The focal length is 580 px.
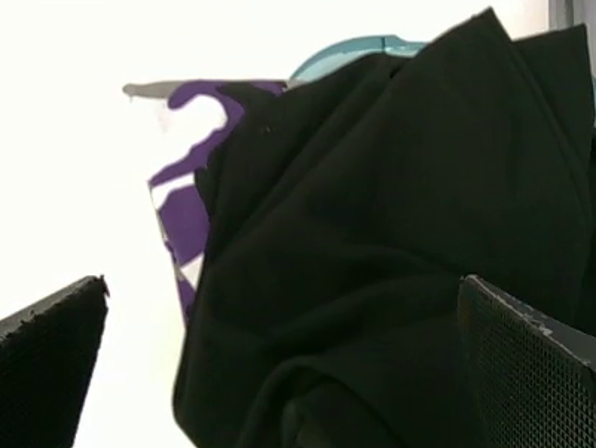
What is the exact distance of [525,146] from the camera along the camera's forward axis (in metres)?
0.315

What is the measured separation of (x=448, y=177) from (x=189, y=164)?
13.6cm

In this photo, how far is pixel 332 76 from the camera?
0.341 meters

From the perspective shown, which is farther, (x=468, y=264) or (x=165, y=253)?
(x=165, y=253)

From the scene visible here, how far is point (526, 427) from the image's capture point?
0.109 meters

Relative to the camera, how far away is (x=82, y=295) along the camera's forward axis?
133mm

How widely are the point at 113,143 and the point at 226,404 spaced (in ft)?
1.036

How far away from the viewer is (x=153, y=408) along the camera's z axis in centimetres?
43.3

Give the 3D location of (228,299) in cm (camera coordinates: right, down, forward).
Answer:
(-3.2, 3.5, 27.1)

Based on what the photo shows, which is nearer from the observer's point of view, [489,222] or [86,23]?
[489,222]

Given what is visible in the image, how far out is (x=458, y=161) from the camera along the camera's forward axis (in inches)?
11.76

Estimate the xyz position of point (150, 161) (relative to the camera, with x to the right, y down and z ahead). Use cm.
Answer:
(-7.9, -3.3, 31.0)

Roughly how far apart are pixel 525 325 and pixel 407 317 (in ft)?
0.433

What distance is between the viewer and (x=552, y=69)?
344mm

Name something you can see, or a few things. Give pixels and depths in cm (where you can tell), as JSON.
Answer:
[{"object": "teal basket", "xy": [338, 55]}, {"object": "camo trousers", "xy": [179, 201], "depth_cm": 30.8}, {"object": "black trousers", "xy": [412, 235], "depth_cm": 28.0}]

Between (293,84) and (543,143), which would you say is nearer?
(543,143)

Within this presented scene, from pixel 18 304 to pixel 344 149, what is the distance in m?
0.319

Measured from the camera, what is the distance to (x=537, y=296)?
30.1 centimetres
